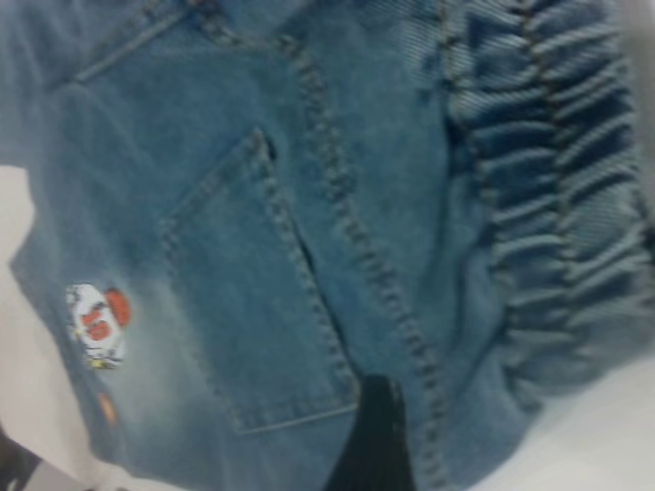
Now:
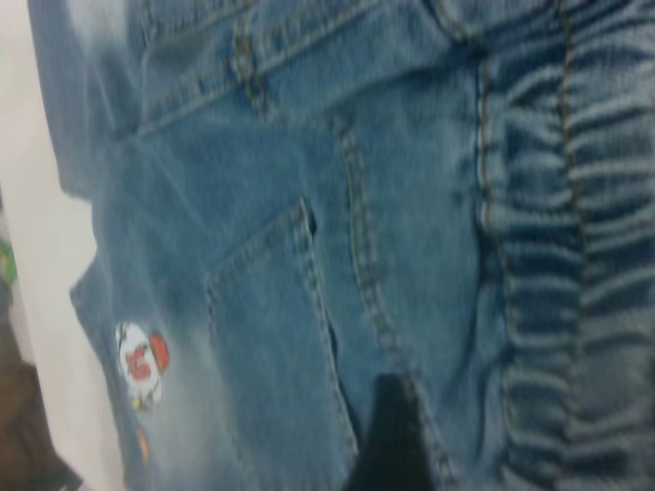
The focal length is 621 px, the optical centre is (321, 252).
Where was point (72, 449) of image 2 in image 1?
[28, 427]
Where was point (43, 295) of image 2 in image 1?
out of view
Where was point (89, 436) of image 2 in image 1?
[46, 410]
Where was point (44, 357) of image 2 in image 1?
out of view
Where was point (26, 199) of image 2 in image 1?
out of view
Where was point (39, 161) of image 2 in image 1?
out of view
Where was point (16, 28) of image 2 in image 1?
out of view
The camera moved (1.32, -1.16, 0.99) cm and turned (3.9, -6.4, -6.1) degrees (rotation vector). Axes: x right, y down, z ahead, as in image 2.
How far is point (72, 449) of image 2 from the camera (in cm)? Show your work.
Match in image 1: (28, 427)
Lens distortion: small
With the camera's turn undone = (28, 427) rotated by (-3.9, 6.4, 6.1) degrees = (86, 436)
Parallax in x = 86 - 72 = 14 px
Pixels from centre = 86 - 321 = -235 px
Depth = (focal length · move right - pixels from centre · move ahead) / parallax = (621 · 1.32 - (-235) · 0.99) / 14 = (819.72 - (-232.65)) / 14 = 1052.37 / 14 = 75.2 cm
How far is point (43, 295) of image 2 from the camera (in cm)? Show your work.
Match in image 1: out of view, so can't triangulate
Estimated depth ≈ 75.4 cm
